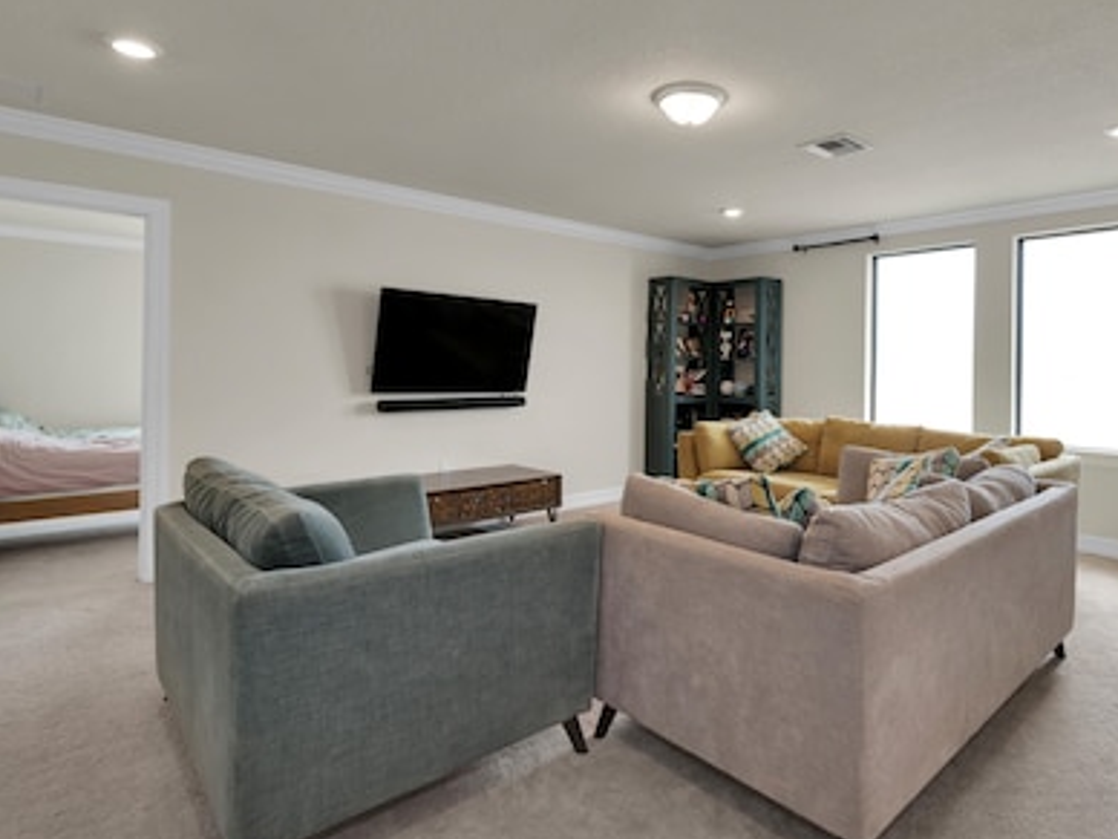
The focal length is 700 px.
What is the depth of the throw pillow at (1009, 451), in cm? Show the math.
Edges: (977, 450), (1043, 457)
Physical size: about 32.9 cm
Size in pixels = sqrt((1043 - 977)^2 + (457 - 450)^2) = 66 px
Distance = focal length * physical size / size in pixels = 700 * 32.9 / 66 = 348.9 cm
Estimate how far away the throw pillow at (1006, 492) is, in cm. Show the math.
Edges: (970, 508), (1035, 480)
Physical size: about 25.6 cm
Size in pixels = sqrt((1035 - 970)^2 + (508 - 480)^2) = 71 px
Distance = focal length * physical size / size in pixels = 700 * 25.6 / 71 = 252.4 cm
